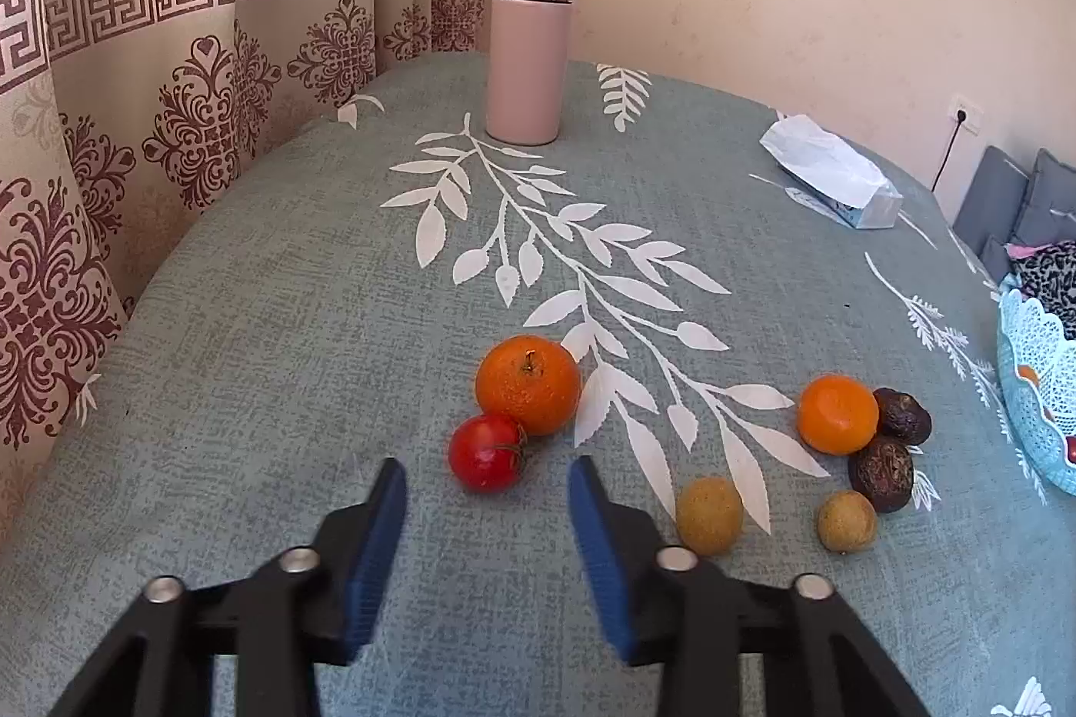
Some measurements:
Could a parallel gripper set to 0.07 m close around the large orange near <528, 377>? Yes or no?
yes
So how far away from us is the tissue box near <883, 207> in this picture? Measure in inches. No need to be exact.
about 13 in
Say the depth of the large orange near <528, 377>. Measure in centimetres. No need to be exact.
about 16 cm
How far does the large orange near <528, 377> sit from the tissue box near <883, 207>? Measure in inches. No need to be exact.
about 17 in
